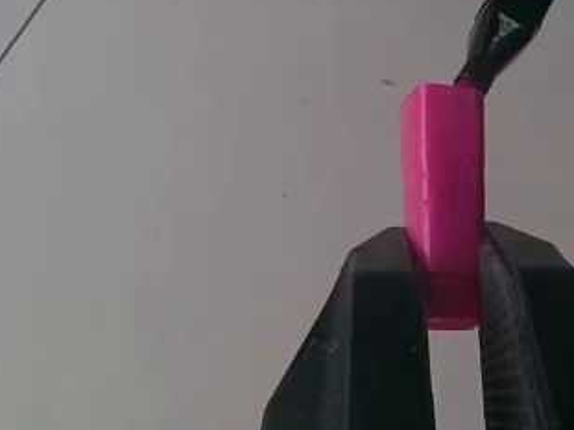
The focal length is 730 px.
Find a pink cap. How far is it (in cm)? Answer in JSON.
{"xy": [442, 117], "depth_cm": 10.2}
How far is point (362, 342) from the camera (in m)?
0.070
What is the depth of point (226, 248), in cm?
18.6
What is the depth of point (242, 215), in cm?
19.2
